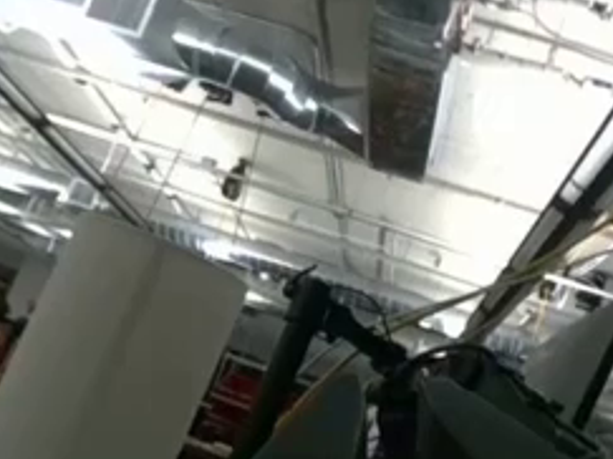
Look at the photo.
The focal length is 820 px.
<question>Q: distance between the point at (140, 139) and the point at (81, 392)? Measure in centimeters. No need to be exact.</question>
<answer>440 cm</answer>
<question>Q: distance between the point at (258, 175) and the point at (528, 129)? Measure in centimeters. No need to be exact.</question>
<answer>183 cm</answer>
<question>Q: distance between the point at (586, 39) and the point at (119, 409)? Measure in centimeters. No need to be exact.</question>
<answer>267 cm</answer>
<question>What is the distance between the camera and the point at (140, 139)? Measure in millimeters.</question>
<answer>4864 mm</answer>
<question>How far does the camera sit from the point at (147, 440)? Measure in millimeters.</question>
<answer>624 mm</answer>
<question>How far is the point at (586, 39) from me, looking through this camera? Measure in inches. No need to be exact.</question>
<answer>113 in</answer>
